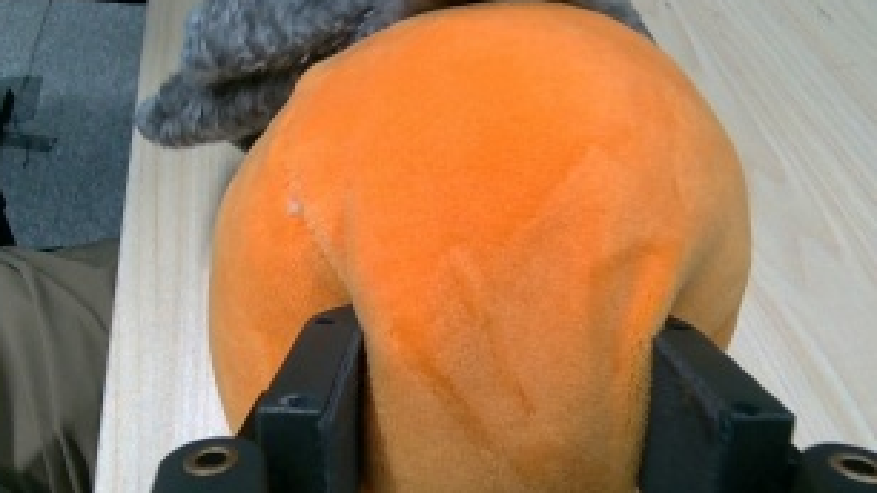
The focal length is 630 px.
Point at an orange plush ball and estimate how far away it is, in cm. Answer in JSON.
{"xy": [488, 184], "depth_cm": 8.5}
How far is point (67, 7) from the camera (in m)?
1.437
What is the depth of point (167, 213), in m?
0.227
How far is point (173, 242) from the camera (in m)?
0.220
